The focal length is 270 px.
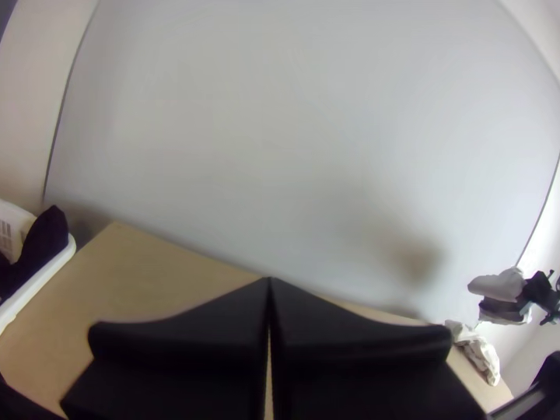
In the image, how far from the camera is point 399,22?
1.819 feet

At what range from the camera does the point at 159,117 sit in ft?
1.985

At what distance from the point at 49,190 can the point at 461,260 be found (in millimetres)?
1454

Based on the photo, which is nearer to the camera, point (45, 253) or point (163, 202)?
point (45, 253)

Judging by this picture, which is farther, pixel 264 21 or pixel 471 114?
pixel 471 114

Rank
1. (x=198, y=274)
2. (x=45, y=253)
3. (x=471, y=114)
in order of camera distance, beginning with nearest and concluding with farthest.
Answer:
(x=45, y=253) < (x=198, y=274) < (x=471, y=114)

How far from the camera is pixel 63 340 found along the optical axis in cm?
23.6

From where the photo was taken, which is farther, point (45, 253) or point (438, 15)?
point (438, 15)

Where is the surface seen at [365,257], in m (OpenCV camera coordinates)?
(0.261, 0.143, 0.774)

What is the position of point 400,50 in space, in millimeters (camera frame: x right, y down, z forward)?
(331, -434, 583)

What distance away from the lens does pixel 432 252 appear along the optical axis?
793 millimetres

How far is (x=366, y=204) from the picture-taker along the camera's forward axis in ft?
2.361

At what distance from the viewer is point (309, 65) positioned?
23.29 inches

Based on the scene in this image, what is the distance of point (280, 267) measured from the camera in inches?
29.98

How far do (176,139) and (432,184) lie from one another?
0.733 m

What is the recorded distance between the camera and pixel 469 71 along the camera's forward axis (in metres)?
0.602

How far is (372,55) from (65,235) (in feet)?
2.660

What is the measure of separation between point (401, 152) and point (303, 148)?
279 mm

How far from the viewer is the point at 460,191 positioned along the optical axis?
0.730 meters

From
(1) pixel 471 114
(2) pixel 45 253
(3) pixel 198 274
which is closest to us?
(2) pixel 45 253

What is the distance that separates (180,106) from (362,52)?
1.591ft

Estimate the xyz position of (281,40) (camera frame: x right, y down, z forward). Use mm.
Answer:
(9, -417, 568)

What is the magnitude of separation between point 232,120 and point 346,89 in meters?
0.298
